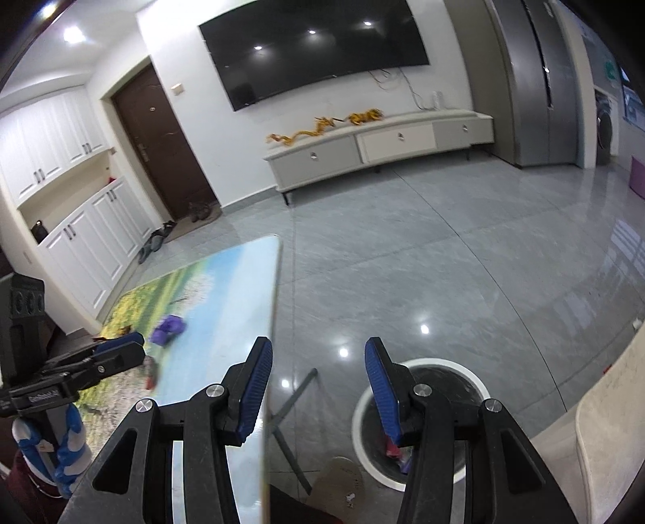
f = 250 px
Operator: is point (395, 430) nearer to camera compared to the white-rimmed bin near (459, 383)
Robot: Yes
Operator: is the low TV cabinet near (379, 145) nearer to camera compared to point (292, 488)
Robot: No
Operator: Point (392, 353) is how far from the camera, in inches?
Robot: 28.9 inches
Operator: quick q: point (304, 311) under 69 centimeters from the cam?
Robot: No
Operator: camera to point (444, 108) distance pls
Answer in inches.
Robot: 59.8 inches
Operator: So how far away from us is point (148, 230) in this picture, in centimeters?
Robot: 243.9 centimeters
